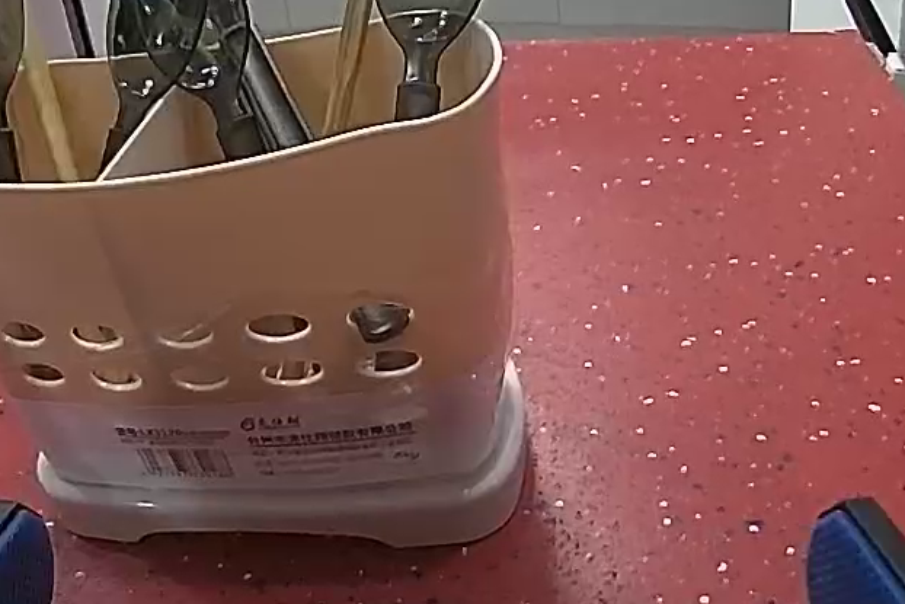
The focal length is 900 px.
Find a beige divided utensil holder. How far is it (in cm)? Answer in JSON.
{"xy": [275, 341], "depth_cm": 21.4}
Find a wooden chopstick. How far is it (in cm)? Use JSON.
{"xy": [357, 6], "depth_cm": 24.1}
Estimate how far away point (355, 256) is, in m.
0.20
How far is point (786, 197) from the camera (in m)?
0.39
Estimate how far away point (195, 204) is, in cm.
19.0
